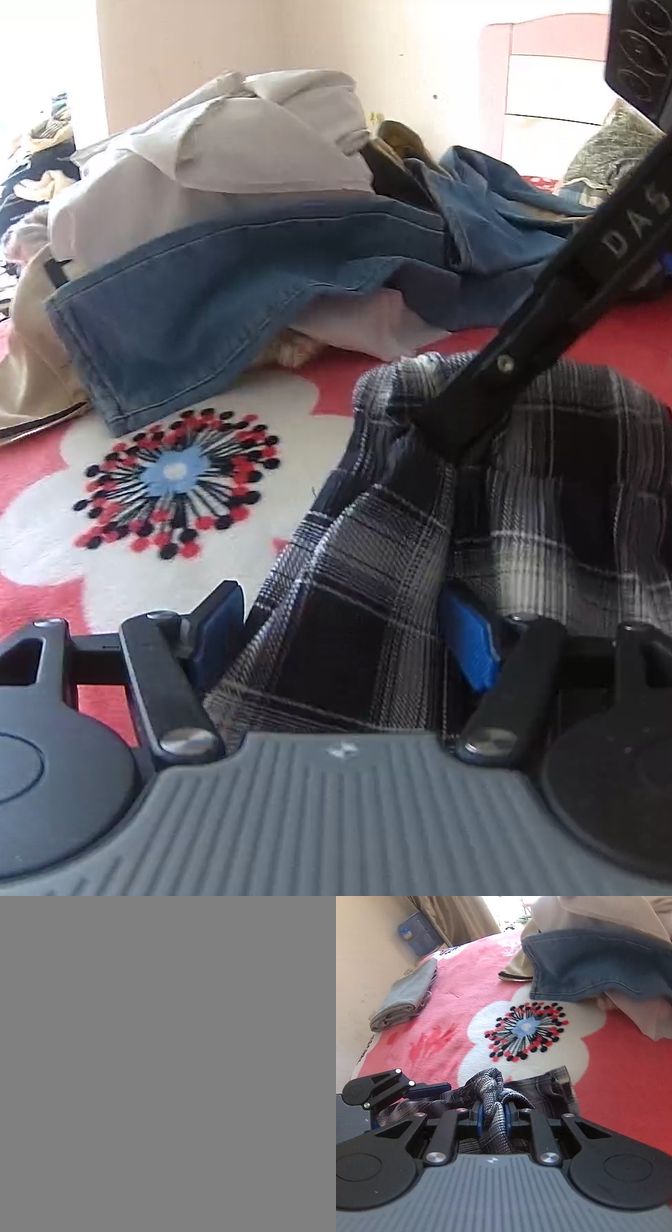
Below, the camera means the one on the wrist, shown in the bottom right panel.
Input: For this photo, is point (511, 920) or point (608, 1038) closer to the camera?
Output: point (608, 1038)
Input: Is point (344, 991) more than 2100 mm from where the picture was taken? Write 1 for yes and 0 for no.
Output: 0
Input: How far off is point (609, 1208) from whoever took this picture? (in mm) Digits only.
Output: 35
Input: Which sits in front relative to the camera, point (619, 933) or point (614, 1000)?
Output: point (619, 933)
